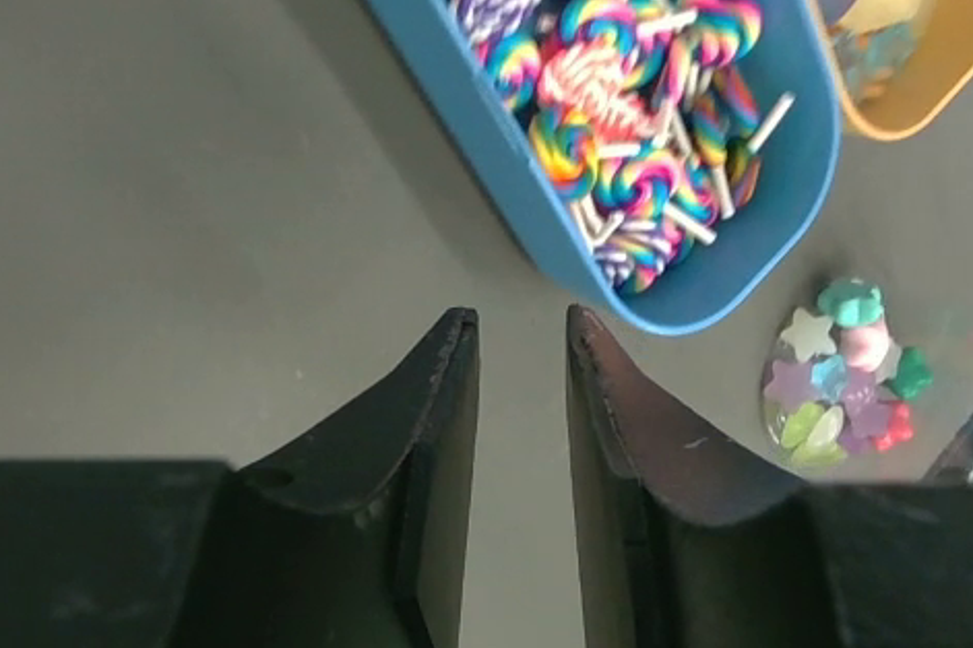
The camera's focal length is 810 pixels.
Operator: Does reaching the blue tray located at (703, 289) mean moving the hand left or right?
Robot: Right
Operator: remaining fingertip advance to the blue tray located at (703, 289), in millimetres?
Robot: 61 mm
